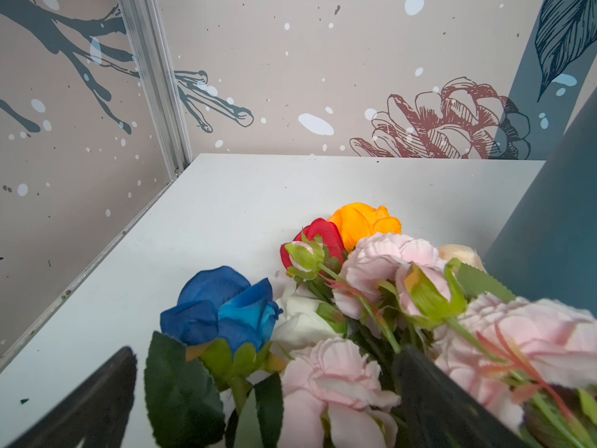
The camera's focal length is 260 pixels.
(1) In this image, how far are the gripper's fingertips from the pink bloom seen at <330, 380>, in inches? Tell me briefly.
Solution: Approximately 2.3 inches.
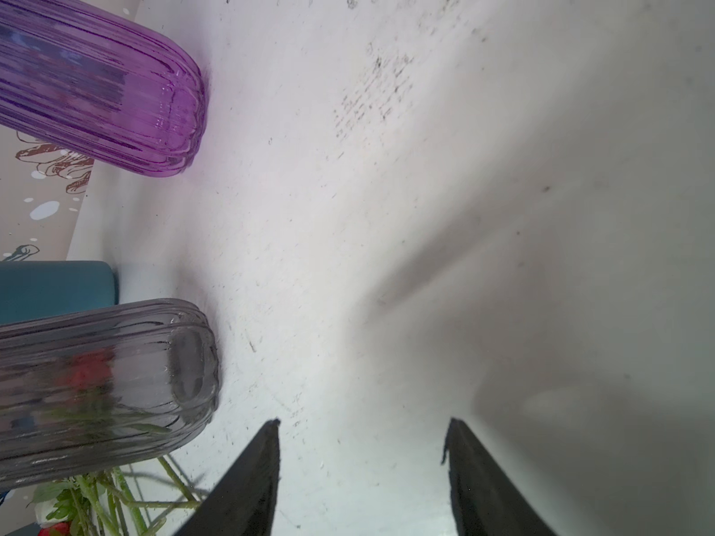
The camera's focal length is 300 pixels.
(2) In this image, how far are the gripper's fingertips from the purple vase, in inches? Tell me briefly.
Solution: Approximately 11.1 inches.
